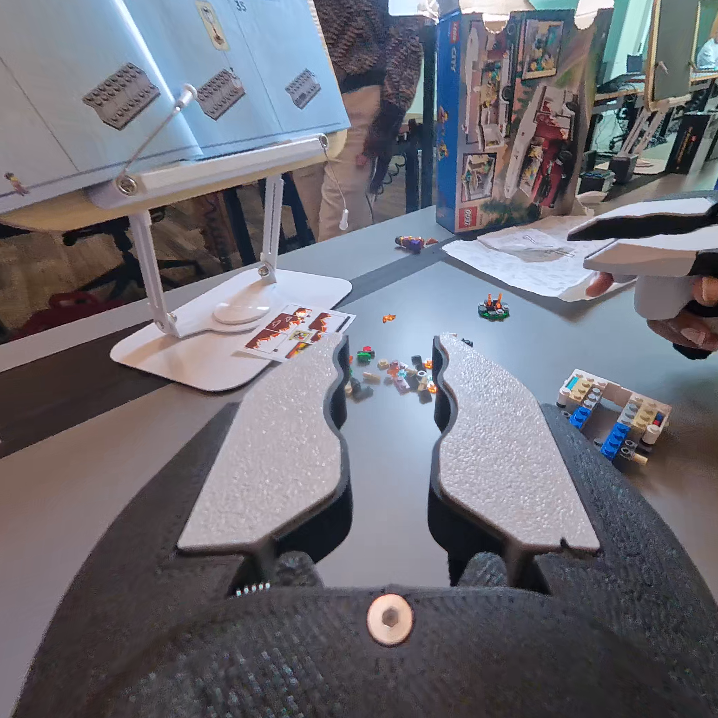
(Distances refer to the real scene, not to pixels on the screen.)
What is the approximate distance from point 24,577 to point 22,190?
0.680 feet

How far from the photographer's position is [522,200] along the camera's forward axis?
0.577 metres

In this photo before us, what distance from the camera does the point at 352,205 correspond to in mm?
1326

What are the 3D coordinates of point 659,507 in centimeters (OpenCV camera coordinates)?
(17.5, 8.6, 20.0)

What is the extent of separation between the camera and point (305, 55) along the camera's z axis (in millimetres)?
359

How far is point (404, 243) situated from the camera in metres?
0.545

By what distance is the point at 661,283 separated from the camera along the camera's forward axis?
0.219 m

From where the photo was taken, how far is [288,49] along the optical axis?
1.130 ft

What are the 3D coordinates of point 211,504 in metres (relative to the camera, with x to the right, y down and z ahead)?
(-0.026, 0.027, 0.071)

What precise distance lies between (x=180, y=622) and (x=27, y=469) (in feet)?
1.007

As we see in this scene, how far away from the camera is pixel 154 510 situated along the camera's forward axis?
0.233 ft

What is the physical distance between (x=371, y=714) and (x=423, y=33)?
0.845m

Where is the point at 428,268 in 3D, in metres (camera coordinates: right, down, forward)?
(0.095, -0.120, 0.492)

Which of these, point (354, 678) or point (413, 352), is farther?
point (413, 352)

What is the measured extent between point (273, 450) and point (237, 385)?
0.849ft

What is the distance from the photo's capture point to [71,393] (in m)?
0.347

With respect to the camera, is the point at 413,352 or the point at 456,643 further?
the point at 413,352

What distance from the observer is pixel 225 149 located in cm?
30.3

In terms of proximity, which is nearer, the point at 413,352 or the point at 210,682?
the point at 210,682

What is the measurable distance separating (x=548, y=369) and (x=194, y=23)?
37.7 centimetres

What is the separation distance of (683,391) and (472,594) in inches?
12.66
